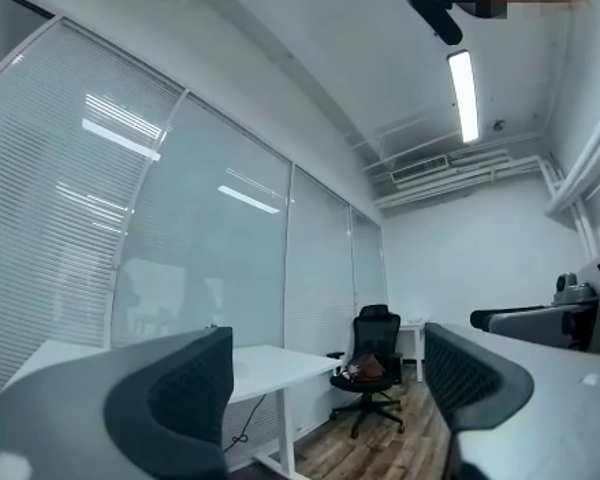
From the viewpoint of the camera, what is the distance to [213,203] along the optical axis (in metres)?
1.238

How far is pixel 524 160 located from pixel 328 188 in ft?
9.138

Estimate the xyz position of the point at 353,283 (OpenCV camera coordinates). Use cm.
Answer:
(59.5, 50.5, 227.3)

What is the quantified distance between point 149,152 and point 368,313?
2.231 meters

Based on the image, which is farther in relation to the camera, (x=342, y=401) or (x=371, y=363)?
(x=342, y=401)

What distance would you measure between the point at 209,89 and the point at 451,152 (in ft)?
10.331

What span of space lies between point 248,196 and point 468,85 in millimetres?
2077

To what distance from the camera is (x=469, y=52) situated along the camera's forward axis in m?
0.884

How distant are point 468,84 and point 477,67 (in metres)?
0.763

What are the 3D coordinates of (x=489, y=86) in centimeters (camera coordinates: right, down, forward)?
(219.2, -184.2, 144.4)

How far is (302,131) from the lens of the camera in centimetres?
205.1

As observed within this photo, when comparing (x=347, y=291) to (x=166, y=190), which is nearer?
(x=166, y=190)

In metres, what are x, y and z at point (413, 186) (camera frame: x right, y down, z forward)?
(1.720, -0.818, 2.789)

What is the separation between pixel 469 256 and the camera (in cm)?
242.9

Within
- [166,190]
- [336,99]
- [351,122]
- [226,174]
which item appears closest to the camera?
[166,190]

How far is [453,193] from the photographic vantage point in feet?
9.195

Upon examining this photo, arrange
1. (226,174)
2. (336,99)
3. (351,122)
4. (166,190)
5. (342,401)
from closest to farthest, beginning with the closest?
(166,190) → (226,174) → (342,401) → (336,99) → (351,122)

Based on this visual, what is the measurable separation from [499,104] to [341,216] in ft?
8.624

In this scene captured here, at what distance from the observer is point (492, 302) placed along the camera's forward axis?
6.780 ft

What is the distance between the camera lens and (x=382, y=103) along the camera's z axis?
2100 millimetres

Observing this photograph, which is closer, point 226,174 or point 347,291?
point 226,174

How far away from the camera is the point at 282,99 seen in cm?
186.9

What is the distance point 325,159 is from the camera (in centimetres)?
230.8
